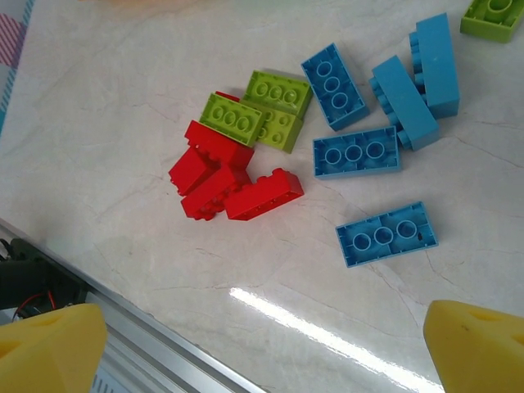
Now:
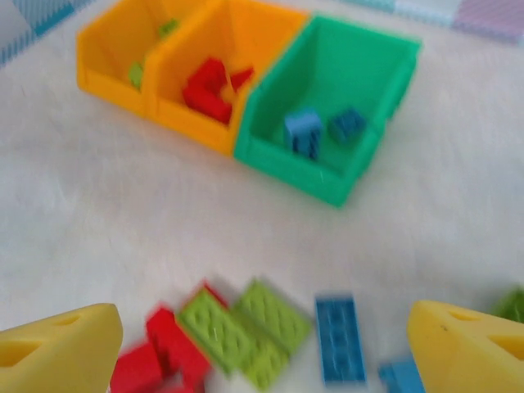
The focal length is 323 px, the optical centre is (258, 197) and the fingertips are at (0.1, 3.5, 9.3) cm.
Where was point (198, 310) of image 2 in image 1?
[214, 110]
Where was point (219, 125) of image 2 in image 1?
out of view
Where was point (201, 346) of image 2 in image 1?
[224, 133]
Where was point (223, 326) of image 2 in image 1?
[235, 112]
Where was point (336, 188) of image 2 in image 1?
out of view
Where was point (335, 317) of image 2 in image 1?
[322, 68]
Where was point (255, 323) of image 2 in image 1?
[262, 103]
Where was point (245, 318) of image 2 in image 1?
[253, 102]
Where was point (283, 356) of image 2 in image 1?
[290, 116]
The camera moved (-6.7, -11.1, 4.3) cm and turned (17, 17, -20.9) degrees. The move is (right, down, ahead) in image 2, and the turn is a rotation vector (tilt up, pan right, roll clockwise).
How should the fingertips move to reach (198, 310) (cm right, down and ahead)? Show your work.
Same point in image 1: (214, 110)
Lens distortion: small
Without the rotation = (214, 110) rotated by (-17, -17, 20.9) degrees = (134, 176)
Shift in y = 176 - 310 = -134 px
Pixels from centre = 176 - 197 = -21 px
Depth = (focal length × move down - pixels from centre × move ahead) / shift = (323 × (-11.1) - (-21) × 4.3) / (-134) = (-3585.3 - (-90.3)) / (-134) = -3495 / (-134) = 26.1 cm
Right of the camera = (x - centre x) × depth / focal length = (198 - 258) × 26.1 / 323 = -4.8 cm
Down from the camera = (y - centre y) × depth / focal length = (310 - 197) × 26.1 / 323 = 9.1 cm
Offset = (right, down, depth) - fingertips = (-4.8, 9.1, 26.1) - (0.1, 3.5, 9.3) = (-4.9, 5.6, 16.8) cm
Is that point where the fingertips would close? no
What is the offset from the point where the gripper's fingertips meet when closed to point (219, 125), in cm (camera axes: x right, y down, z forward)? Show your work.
Same point in image 1: out of view, so can't triangulate
Depth ≈ 32.9 cm
Right of the camera = (x - centre x) × depth / focal length = (219 - 258) × 32.9 / 323 = -4.0 cm
Down from the camera = (y - centre y) × depth / focal length = (125 - 197) × 32.9 / 323 = -7.3 cm
Offset = (right, down, depth) - fingertips = (-4.0, -7.3, 32.9) - (0.1, 3.5, 9.3) = (-4.1, -10.8, 23.6) cm
Is that point where the fingertips would close? no
